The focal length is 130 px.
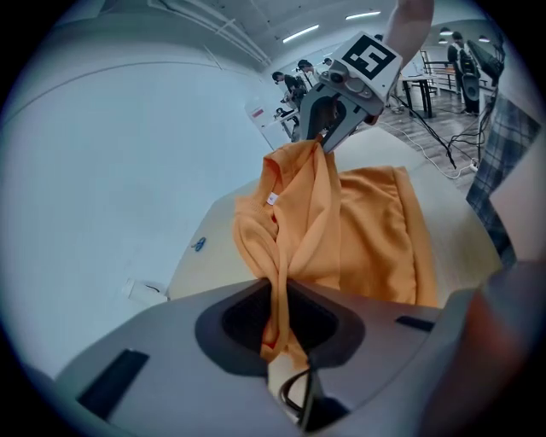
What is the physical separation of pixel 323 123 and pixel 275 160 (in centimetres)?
13.0

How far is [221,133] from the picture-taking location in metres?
1.056

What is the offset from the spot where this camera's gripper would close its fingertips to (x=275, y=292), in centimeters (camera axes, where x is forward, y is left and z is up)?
(-1.2, 0.7, -0.8)

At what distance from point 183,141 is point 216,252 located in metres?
0.834

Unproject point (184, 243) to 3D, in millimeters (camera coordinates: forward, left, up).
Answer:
(610, 491, -140)

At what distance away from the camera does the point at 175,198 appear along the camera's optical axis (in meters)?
0.616

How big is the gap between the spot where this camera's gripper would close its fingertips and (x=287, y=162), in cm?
13.2

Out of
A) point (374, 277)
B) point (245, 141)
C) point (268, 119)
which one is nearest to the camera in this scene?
point (374, 277)

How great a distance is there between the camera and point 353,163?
332 mm

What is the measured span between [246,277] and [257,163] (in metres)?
1.458

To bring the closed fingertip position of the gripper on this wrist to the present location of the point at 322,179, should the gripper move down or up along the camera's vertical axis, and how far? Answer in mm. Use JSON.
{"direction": "up", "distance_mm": 100}

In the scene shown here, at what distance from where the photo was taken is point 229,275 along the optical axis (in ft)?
1.024

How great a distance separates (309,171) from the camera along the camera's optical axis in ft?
0.501

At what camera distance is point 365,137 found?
1.251 feet

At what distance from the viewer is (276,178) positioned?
15.5 cm

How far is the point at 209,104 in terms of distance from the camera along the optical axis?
97.2cm

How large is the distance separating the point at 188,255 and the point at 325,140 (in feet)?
2.242

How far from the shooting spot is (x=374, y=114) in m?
0.130

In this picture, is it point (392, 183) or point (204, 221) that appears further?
point (204, 221)

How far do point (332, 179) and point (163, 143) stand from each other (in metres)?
0.962

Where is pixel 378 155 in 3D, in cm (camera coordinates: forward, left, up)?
(29.4, -29.9, 18.1)

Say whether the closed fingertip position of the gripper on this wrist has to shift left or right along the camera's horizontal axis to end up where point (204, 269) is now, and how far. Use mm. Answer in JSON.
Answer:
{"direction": "left", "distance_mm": 254}

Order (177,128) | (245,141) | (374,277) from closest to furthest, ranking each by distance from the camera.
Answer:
(374,277), (177,128), (245,141)

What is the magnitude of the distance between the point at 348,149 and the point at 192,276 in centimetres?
73.2

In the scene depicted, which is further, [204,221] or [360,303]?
[204,221]

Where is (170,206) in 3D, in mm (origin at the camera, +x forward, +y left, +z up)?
(584, 567, 64)
